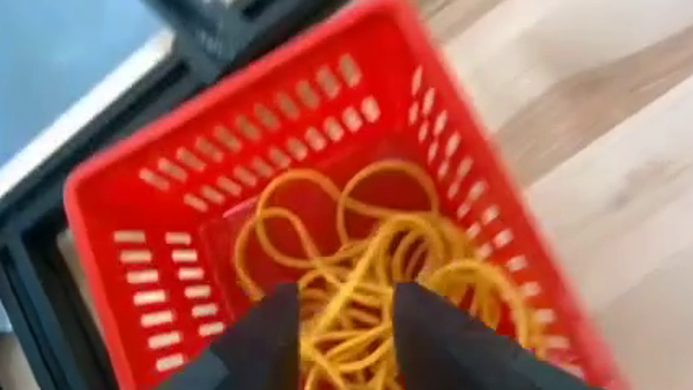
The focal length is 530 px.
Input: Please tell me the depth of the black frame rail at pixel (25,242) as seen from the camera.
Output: ~196mm.
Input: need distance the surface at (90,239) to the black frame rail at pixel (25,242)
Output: ~72mm.
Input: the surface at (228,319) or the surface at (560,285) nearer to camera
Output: The surface at (560,285).
